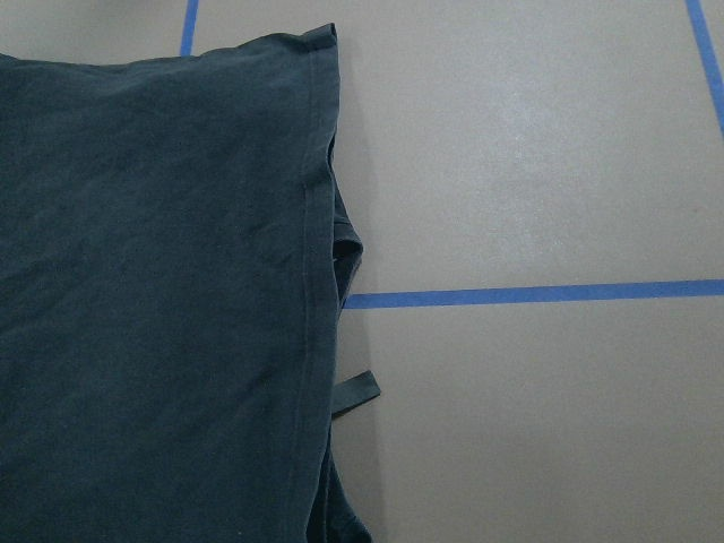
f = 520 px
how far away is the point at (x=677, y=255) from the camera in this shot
Roughly 324 mm from the viewpoint.
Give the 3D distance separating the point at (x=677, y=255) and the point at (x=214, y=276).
Approximately 297 mm.
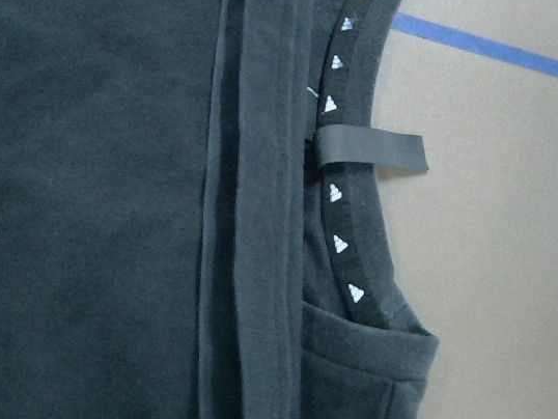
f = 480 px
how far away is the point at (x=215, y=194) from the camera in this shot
Roughly 166 mm from the viewpoint.
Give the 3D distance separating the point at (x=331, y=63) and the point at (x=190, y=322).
Approximately 117 mm.
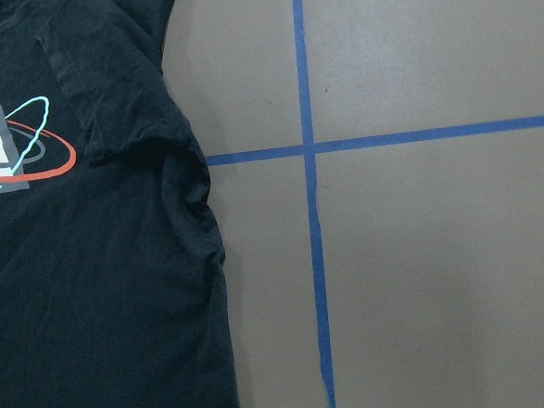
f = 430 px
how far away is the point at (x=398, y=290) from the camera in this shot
Roughly 348 mm from the viewpoint.
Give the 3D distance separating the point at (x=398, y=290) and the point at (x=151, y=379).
Approximately 219 mm.
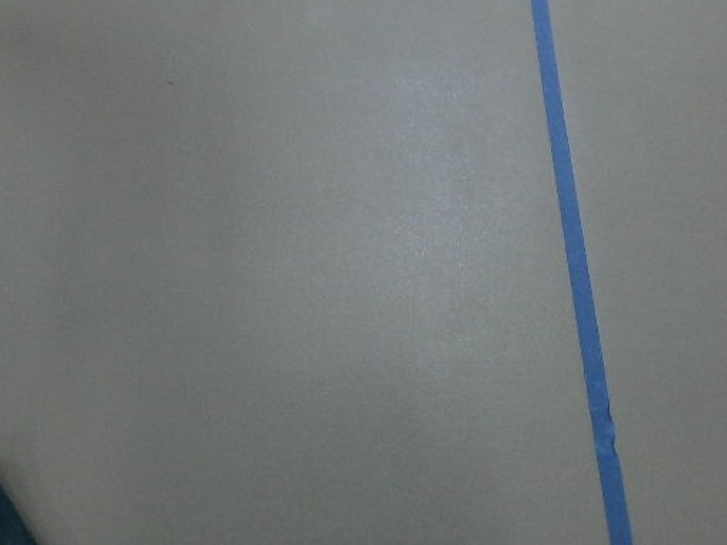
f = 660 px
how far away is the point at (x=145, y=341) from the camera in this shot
Roughly 311 mm from the viewpoint.
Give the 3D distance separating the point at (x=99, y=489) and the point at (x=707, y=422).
Approximately 276 mm.
